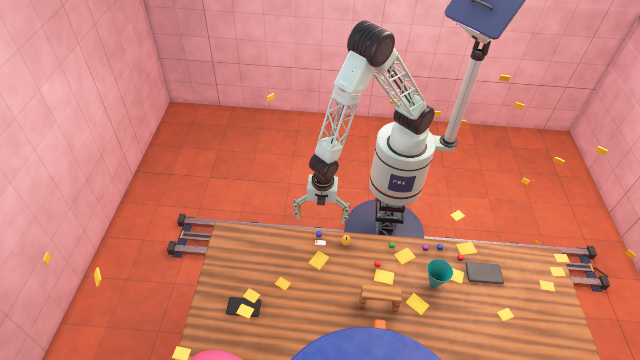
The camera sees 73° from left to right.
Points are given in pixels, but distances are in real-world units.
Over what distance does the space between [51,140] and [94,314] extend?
1023 mm

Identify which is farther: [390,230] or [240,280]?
[390,230]

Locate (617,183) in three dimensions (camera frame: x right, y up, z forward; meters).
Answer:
(2.141, -0.025, 3.137)

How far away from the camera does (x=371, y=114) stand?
3838 millimetres

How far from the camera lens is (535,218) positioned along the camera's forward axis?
10.296 feet

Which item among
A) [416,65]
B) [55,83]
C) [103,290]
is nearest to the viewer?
[55,83]

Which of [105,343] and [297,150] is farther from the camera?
[297,150]

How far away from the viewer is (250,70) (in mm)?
3592

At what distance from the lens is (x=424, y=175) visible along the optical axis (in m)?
2.195

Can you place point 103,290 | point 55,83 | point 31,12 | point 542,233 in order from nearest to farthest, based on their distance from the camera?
1. point 31,12
2. point 55,83
3. point 103,290
4. point 542,233

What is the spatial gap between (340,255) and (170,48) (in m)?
2.399

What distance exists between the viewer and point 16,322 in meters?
2.129

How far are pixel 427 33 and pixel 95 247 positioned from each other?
2752mm

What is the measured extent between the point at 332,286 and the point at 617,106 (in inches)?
105.48

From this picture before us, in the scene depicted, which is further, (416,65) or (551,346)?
(416,65)

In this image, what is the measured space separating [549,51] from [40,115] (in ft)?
11.085

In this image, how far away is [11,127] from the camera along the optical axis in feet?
6.550

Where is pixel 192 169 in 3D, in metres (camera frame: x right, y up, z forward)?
(-0.977, 0.080, 3.340)

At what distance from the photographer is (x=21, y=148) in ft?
6.796

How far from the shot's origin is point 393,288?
1.805 m

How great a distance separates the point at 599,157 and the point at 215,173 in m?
2.960

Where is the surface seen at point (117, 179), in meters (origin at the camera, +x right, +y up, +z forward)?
(-1.410, 0.003, 3.035)

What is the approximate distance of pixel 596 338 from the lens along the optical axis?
254.5cm
